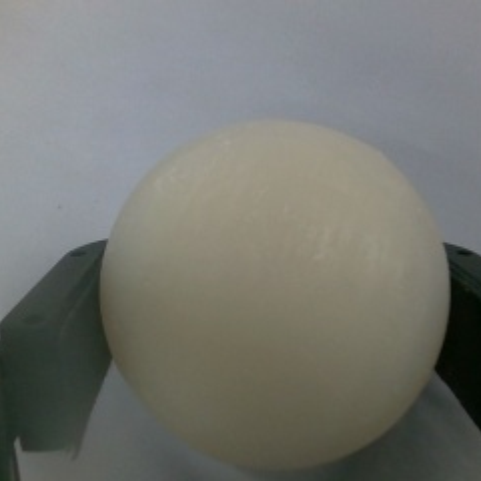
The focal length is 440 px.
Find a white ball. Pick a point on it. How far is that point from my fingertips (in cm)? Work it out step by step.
Where the fingertips would meet: pixel (262, 265), depth ≈ 11.2 cm
White ball: pixel (277, 277), depth ≈ 6.4 cm
Forward = object depth - fingertip depth = 6.4 - 11.2 = -4.8 cm
Right of the fingertips ≈ -0.2 cm
Down from the fingertips ≈ -0.1 cm
Distance = √(forward² + right² + down²) = √((-4.8)² + (-0.2)² + (-0.1)²) = 4.8 cm
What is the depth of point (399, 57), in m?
0.12
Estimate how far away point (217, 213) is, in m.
0.07
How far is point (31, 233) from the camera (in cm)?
12.3
